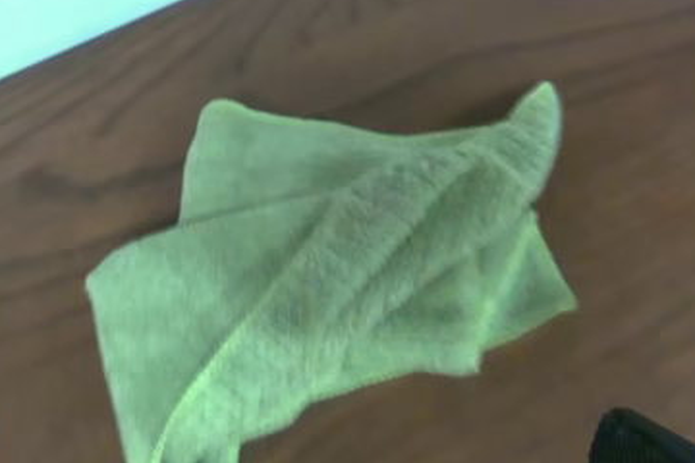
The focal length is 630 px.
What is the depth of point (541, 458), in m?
0.227
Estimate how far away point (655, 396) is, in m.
0.229
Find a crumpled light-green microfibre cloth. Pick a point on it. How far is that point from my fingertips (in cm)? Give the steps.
Where the fingertips would meet: pixel (282, 452), depth ≈ 9.5 cm
Crumpled light-green microfibre cloth: pixel (329, 296), depth ≈ 21.4 cm
Ahead = object depth - fingertip depth = 21.4 - 9.5 = 11.9 cm
Right of the fingertips ≈ 1.6 cm
Down from the fingertips ≈ -1.0 cm
Distance = √(ahead² + right² + down²) = √(11.9² + 1.6² + (-1.0)²) = 12.0 cm
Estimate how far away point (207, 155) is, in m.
0.268
